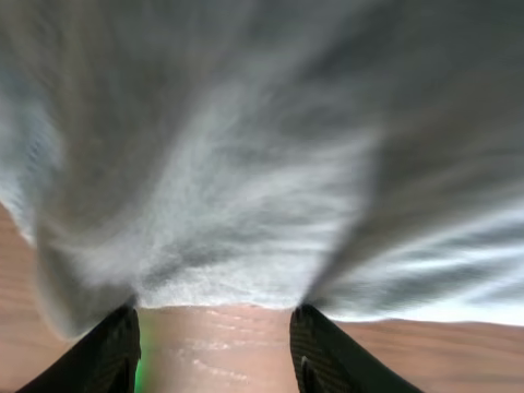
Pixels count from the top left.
Left/right offset of the cloth at 269,153 with respect to the end effector in centimeters? A rough figure will do. Reply in plain English. The lateral offset of the cloth at 269,153 from the gripper fingertips is 1cm right.
